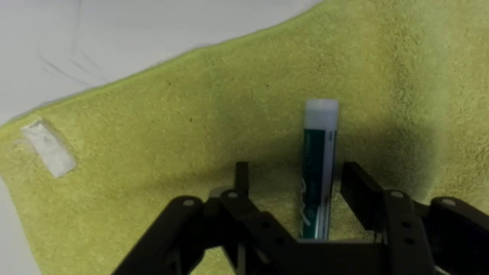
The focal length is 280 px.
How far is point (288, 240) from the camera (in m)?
0.087
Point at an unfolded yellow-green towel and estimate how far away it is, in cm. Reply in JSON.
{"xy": [152, 134], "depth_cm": 17.4}
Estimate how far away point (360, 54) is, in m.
0.159
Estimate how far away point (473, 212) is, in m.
0.111
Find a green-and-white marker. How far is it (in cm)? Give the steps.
Pixel: (316, 164)
Endpoints: (302, 168), (334, 170)
Size in pixels = √((334 − 302)² + (170 − 168)²) = 32 px
Actual size ≈ 1.8 cm
Depth = focal length × actual size ÷ size in pixels = 280 × 1.8 ÷ 32 = 15.8 cm
